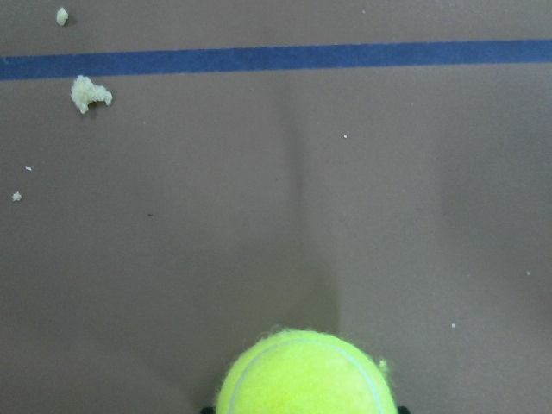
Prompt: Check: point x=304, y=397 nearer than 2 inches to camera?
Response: No

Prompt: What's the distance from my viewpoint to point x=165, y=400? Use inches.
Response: About 7.2 inches

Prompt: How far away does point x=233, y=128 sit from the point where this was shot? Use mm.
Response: About 182 millimetres

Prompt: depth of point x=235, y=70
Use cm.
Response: About 18.2 centimetres

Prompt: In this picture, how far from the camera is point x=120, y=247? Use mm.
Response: About 182 millimetres

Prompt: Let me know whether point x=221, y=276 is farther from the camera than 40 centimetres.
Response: No

